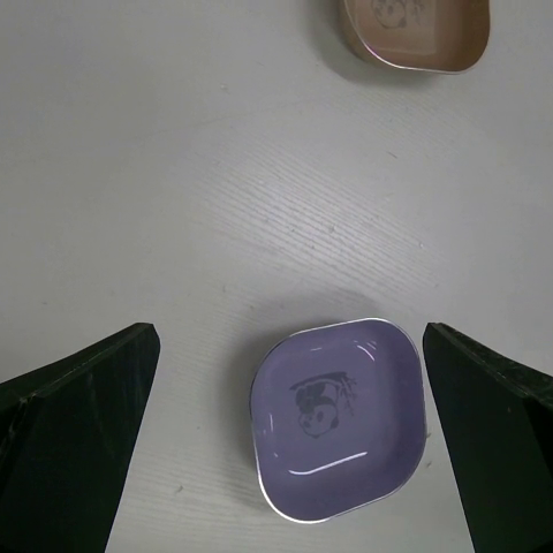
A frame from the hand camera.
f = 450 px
* **forward gap from the jaw tips along the approach axis to the lavender plate at <338, 406>:** 7 centimeters
* **TCP approach distance the tan-brown plate at <426, 35>:** 34 centimeters
* **the lavender plate at <338, 406> sideways distance from gripper:** 3 centimeters to the right
